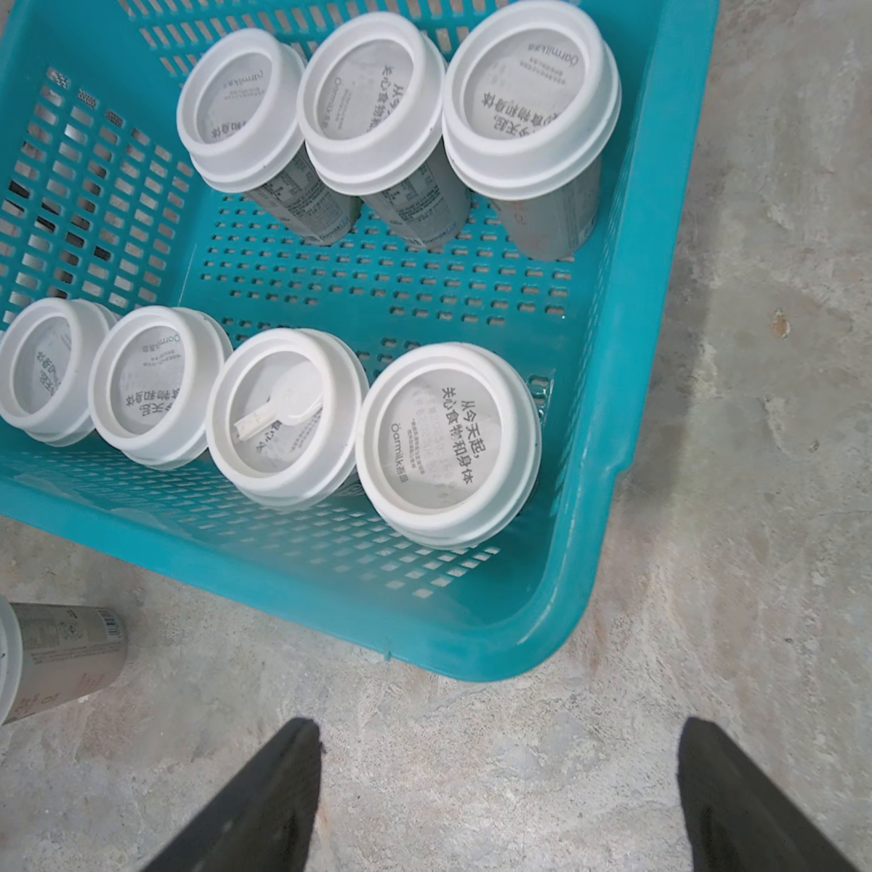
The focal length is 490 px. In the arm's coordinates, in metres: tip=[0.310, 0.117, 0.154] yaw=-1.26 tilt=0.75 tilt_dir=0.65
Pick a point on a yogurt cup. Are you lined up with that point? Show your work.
Yogurt cup: at (236, 110)
Spot straight below the gripper: (591, 647)
Offset right in the image ≈ -0.157 m
Offset up in the image ≈ 0.241 m
Image right, in the arm's axes = (cos(yaw), sin(yaw)) = (cos(-1.26), sin(-1.26)) = (0.306, -0.952)
Image up, in the arm's axes = (-sin(yaw), cos(yaw)) = (0.952, 0.306)
Move = offset right × image right + offset up × image up = -0.157 × (0.306, -0.952) + 0.241 × (0.952, 0.306) = (0.181, 0.223) m
New position = tip + move = (0.310, 0.117) + (0.181, 0.223) = (0.491, 0.340) m
Distance to move = √(0.181² + 0.223²) = 0.287 m
Lined up (within 0.02 m)? 0.287 ≥ 0.02, so no
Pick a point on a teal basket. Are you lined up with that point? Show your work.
Teal basket: at (81, 210)
Spot straight below the gripper: (591, 647)
Offset right in the image ≈ -0.284 m
Offset up in the image ≈ 0.227 m
Image right, in the arm's axes = (cos(yaw), sin(yaw)) = (cos(-1.26), sin(-1.26)) = (0.306, -0.952)
Image up, in the arm's axes = (-sin(yaw), cos(yaw)) = (0.952, 0.306)
Move = offset right × image right + offset up × image up = -0.284 × (0.306, -0.952) + 0.227 × (0.952, 0.306) = (0.129, 0.340) m
New position = tip + move = (0.310, 0.117) + (0.129, 0.340) = (0.439, 0.457) m
Distance to move = √(0.129² + 0.340²) = 0.364 m
Lined up (within 0.02 m)? 0.364 ≥ 0.02, so no
